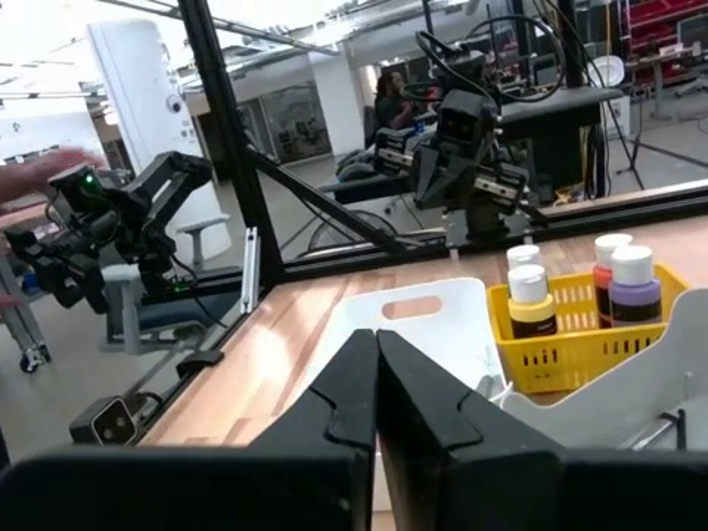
### Which is closer: pixel (487, 186), pixel (98, 42)? Return JSON.
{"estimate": "pixel (487, 186)"}

### Which is closer: pixel (288, 70), pixel (201, 416)? Return JSON.
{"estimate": "pixel (201, 416)"}

### Which is closer: pixel (668, 235), pixel (176, 425)? Return JSON.
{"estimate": "pixel (176, 425)"}

### Tell me the distance from the viewpoint to pixel (304, 337). (Unit: m) Return JSON.
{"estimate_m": 0.608}

### In the actual world, pixel (487, 186) is how far from pixel (176, 425) (m)? Return JSON.
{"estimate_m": 0.430}

### Between pixel (98, 42) and pixel (668, 235), what's the distance (m)? Return JSON.
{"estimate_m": 4.101}

### how far pixel (288, 70) from pixel (201, 416)
(Unit: m) Return JSON.
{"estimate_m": 4.846}

